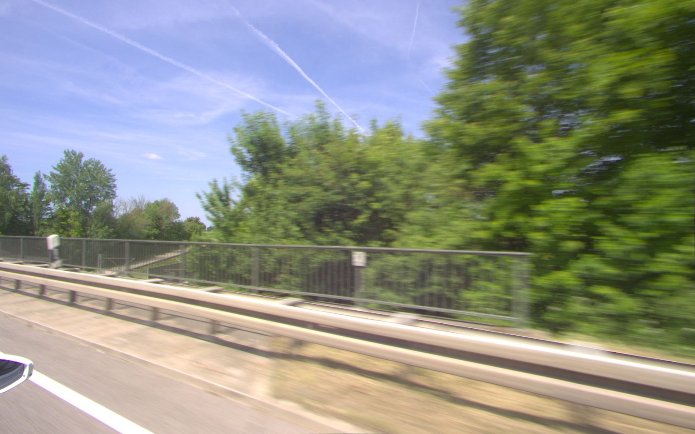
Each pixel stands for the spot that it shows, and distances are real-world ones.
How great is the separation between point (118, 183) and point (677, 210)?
245 ft

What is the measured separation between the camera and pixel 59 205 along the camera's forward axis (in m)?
58.0

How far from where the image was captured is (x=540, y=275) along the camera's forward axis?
6.18 metres

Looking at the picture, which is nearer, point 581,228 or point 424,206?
point 581,228

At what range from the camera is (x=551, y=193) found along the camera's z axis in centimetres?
589

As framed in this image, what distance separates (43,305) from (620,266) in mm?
9349

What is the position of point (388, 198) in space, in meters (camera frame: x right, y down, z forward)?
(0.95, -0.57, 8.33)

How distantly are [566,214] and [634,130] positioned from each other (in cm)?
147

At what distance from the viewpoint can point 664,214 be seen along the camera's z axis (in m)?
4.55

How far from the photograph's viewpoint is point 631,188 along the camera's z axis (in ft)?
16.5

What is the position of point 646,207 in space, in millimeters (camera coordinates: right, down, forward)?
(3773, -192, 4495)

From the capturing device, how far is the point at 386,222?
887 centimetres

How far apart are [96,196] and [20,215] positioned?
12146mm

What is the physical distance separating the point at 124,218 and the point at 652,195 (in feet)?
255

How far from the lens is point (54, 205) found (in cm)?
5306

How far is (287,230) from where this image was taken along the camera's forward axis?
33.3 ft

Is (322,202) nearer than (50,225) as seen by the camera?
Yes

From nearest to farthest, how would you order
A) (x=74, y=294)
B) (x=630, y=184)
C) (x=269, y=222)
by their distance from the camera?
1. (x=630, y=184)
2. (x=74, y=294)
3. (x=269, y=222)

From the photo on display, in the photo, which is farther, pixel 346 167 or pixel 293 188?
pixel 293 188

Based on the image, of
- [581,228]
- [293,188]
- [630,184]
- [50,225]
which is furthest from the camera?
[50,225]

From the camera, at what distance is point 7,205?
40687 mm

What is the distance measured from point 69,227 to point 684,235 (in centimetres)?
6925

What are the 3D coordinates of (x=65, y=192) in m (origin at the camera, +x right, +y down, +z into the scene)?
(-45.77, -4.85, 57.62)
